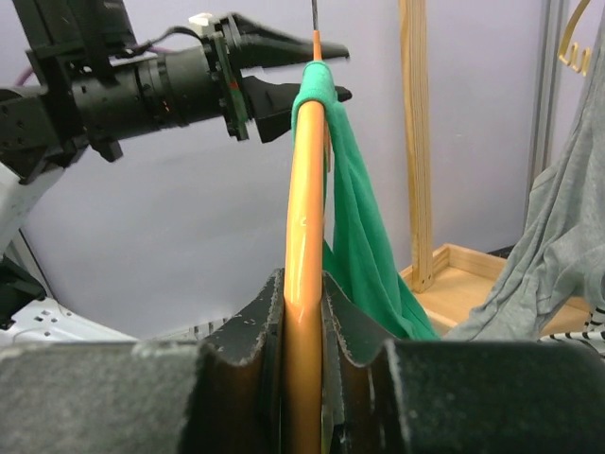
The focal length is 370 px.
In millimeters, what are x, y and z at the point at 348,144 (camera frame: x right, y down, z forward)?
(20, -42, 180)

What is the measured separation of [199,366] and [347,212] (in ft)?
0.491

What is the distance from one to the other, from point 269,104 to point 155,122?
90mm

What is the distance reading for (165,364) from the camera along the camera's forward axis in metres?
0.032

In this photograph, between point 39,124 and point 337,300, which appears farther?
point 39,124

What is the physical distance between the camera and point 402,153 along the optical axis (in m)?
0.735

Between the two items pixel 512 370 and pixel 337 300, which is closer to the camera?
pixel 512 370

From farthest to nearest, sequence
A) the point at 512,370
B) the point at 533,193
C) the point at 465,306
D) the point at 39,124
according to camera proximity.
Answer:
the point at 465,306
the point at 533,193
the point at 39,124
the point at 512,370

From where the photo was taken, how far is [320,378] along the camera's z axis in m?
0.099

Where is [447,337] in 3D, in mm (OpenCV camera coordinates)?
(209, 157, 546)

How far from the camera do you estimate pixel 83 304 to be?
67.9 centimetres

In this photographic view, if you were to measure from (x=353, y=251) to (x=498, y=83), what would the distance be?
727mm

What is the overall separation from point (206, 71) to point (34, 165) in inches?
6.37

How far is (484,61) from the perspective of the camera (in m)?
0.711

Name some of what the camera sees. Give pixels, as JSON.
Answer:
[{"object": "hanger", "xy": [304, 189]}]

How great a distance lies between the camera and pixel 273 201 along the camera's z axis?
0.704 metres

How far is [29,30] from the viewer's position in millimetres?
255

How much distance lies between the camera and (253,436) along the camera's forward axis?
6.3 cm
